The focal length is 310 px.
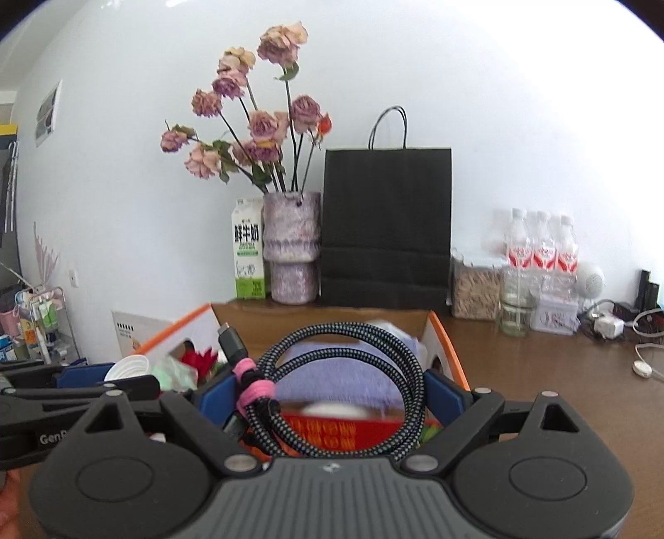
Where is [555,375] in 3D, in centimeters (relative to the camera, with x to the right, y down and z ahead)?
(31.9, 10.8, 34.8)

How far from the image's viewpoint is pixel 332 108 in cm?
62.1

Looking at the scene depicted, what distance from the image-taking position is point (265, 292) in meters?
0.722

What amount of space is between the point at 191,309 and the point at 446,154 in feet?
2.776

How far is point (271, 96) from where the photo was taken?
2.128 feet

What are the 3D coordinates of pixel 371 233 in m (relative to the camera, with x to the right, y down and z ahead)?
(0.073, -0.127, 0.582)

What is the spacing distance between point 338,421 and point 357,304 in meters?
0.426

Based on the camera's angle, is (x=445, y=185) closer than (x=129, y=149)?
Yes

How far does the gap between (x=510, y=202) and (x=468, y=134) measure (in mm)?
172

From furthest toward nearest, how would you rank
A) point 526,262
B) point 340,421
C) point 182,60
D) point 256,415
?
1. point 182,60
2. point 526,262
3. point 340,421
4. point 256,415

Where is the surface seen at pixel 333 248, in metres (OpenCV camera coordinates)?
(0.001, -0.101, 0.608)

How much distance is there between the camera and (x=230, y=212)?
78.0 centimetres

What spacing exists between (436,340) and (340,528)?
32.9cm

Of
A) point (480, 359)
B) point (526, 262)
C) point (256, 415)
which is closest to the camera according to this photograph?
point (256, 415)

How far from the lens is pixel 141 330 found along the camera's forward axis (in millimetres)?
1039

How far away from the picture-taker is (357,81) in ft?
1.915

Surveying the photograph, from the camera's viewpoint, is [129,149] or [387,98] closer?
[387,98]

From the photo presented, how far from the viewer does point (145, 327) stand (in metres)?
1.025

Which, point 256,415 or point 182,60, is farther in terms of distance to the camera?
point 182,60

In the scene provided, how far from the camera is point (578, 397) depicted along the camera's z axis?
0.952 feet

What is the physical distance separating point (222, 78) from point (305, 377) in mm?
503

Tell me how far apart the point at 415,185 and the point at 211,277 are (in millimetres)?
627

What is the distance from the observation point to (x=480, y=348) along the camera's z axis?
452 millimetres
